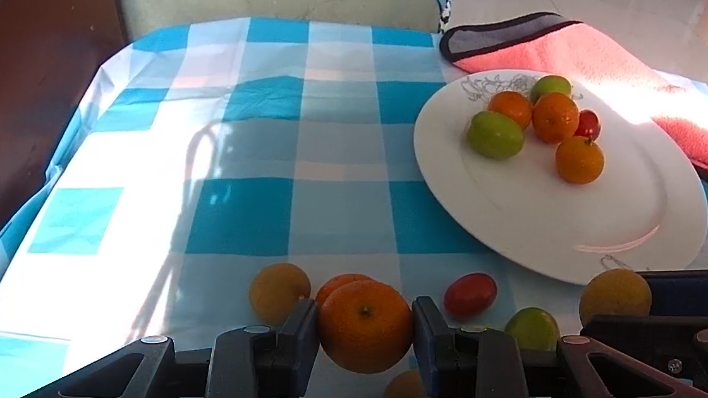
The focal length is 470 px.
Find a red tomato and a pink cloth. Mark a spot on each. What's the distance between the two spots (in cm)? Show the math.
Red tomato: at (471, 294), depth ≈ 21.3 cm
Pink cloth: at (577, 51), depth ≈ 37.2 cm
Gap across the image ≈ 21.8 cm
Depth gap = 37.2 − 21.3 = 15.9 cm
Distance = √(gap across the image² + depth gap²) = √(21.8² + 15.9²) = 27.0 cm
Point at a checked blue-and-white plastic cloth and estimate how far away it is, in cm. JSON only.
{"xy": [219, 151], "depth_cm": 29.6}
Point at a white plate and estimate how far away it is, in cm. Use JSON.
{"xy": [644, 217], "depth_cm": 26.3}
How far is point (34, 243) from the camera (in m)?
0.24
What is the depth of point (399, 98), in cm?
35.0
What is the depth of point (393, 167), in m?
0.29
